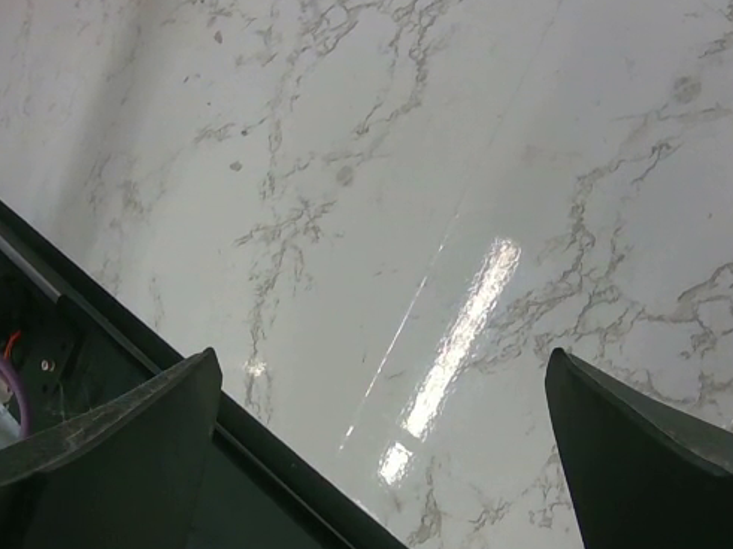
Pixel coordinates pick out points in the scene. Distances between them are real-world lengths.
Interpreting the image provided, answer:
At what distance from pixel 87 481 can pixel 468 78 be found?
30.4 cm

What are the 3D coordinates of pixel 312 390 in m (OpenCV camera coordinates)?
(-0.033, 0.072, 0.366)

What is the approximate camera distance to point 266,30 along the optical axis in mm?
417

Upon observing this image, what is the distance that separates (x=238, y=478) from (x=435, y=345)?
0.544 feet

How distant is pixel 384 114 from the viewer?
1.185ft

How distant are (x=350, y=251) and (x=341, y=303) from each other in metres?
0.03

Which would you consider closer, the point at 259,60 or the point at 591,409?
the point at 591,409

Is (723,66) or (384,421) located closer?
(723,66)

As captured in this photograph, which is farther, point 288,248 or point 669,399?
point 288,248

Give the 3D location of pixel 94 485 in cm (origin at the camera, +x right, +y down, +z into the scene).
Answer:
(-4.1, 3.2, 8.8)

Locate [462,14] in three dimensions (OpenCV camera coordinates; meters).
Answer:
(0.056, -0.153, 0.342)

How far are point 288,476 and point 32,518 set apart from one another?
0.32 metres

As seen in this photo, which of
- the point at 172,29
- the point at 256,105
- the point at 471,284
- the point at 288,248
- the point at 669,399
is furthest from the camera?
the point at 172,29

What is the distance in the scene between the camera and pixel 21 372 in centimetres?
49.7

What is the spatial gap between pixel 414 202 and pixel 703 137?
0.502ft

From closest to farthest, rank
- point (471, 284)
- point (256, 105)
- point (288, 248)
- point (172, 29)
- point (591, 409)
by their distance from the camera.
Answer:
point (591, 409)
point (471, 284)
point (288, 248)
point (256, 105)
point (172, 29)

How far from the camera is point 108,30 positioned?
0.51m

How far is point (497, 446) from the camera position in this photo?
0.996 ft

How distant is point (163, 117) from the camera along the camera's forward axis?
46.2 cm

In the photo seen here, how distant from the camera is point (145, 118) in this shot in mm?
473

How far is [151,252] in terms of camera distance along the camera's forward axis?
0.45m

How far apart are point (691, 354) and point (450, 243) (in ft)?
0.44

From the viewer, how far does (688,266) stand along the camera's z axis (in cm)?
26.8
